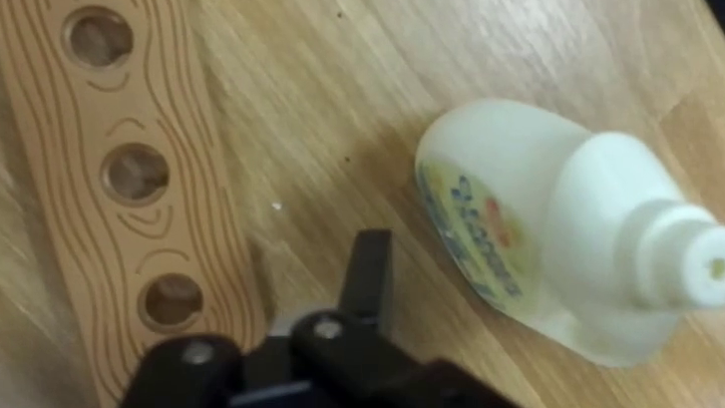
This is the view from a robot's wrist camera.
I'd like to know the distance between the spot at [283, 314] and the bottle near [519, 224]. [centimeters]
7.6 centimeters
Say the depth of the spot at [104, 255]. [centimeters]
17.2 centimeters
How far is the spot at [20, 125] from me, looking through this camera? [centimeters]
16.5 centimeters
